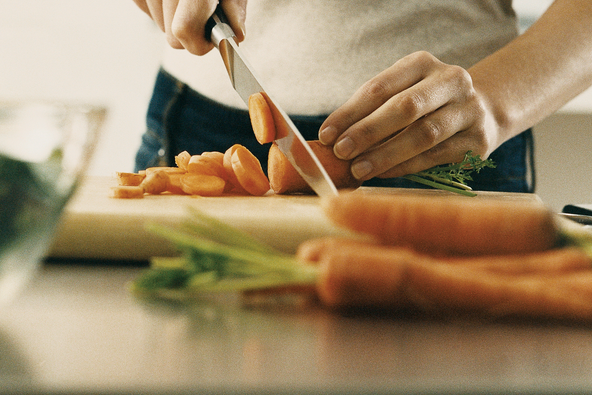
Estimate how far from the lens the carrot at pixel 444,222 is. Use cm. Roughly is fine. Reply in plain English.
Answer: The estimated depth of the carrot at pixel 444,222 from the camera is 57 centimetres.
Distance between the wooden cutting board at pixel 242,212 and the carrot at pixel 444,222 please
Use cm. Roughly is fine. Reply in plain English.
Answer: The real-world distance between the wooden cutting board at pixel 242,212 and the carrot at pixel 444,222 is approximately 23 centimetres.
As seen in the photo, which lies farther from the camera: the point at 270,127 or the wooden cutting board at pixel 242,212? Reply in plain English.
Answer: From the camera's viewpoint, the farther of the point at 270,127 and the wooden cutting board at pixel 242,212 is the point at 270,127.
